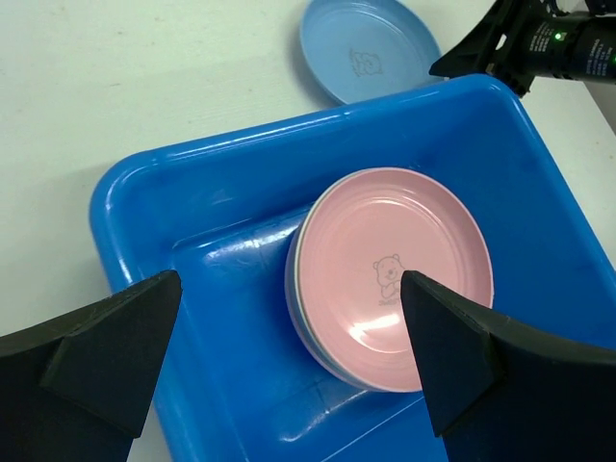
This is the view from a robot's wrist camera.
- camera-to-point at (584, 19) distance: 35.5 centimetres
- the point at (533, 220) z-depth: 38.3 centimetres
- the point at (372, 72) vs the point at (42, 21) depth delta: 10.9 centimetres
- measured depth of the point at (278, 109): 43.0 centimetres
- Distance (the point at (584, 19), the point at (532, 314)): 29.7 centimetres
- distance from camera to the point at (109, 58): 38.6 centimetres
- camera range to the point at (532, 314): 41.0 centimetres
